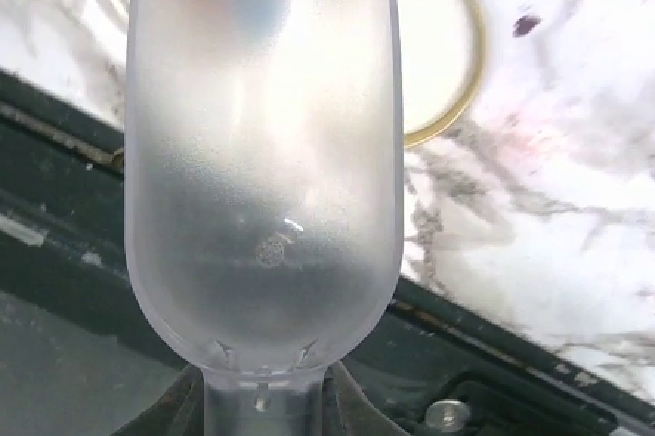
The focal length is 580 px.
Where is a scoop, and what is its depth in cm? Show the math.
Position in the image: (263, 152)
Edge pixels: (133, 289), (392, 289)
Apparent span = 392 - 133 = 259 px
Physical span ~ 5.6 cm
Depth = focal length * physical span / apparent span = 580 * 5.6 / 259 = 12.5 cm
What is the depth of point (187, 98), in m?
0.12
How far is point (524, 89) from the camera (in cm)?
26.2
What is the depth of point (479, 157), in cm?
28.5
